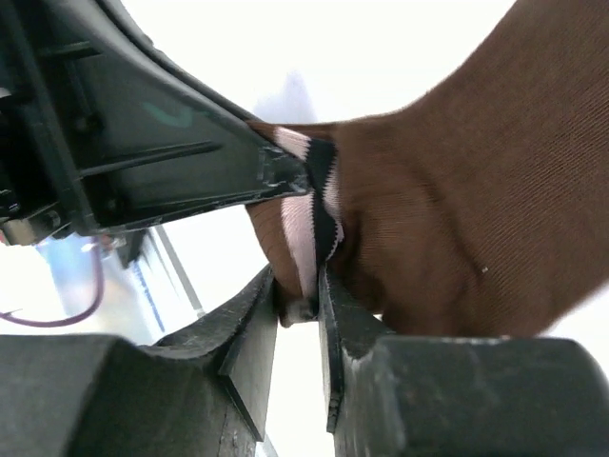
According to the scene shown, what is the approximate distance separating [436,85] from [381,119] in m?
0.02

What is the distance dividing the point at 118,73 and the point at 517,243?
0.14m

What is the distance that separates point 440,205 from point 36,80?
13.6 centimetres

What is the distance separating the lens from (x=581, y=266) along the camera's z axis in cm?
10.5

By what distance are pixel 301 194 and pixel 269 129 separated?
0.03m

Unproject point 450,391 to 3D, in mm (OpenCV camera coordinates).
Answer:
(11, 14, 31)

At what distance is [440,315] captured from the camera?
5.28 inches

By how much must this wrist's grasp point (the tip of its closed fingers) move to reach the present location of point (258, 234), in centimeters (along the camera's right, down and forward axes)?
(-1.6, -1.5, 0.0)

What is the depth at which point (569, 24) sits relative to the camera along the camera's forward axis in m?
0.10

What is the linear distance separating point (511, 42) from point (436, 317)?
9.2 cm

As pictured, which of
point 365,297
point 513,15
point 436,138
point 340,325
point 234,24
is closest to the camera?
point 340,325

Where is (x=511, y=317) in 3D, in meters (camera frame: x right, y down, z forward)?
(0.064, 0.029, 0.119)

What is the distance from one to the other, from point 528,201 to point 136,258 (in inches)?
14.45

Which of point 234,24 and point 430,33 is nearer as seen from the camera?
point 430,33

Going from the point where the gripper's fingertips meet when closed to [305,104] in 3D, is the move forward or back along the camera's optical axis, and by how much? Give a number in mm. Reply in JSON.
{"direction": "forward", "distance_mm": 32}

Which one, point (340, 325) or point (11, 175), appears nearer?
point (340, 325)

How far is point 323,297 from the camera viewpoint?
0.412ft

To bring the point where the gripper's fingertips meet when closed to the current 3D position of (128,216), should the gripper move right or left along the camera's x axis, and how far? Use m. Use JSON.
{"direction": "left", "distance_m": 0.064}

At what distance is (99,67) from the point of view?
12.3cm

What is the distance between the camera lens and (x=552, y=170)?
10.6 cm

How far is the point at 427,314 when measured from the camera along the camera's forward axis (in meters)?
0.14

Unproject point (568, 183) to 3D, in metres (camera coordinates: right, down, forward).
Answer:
(0.072, -0.012, 0.104)

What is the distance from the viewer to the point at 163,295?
34.2 centimetres

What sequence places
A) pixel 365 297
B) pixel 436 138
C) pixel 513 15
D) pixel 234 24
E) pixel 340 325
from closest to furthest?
pixel 340 325, pixel 513 15, pixel 436 138, pixel 365 297, pixel 234 24

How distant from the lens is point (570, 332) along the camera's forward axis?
0.11 m

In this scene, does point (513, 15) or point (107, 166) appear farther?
point (107, 166)

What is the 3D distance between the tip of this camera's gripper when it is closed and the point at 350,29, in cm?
10.4
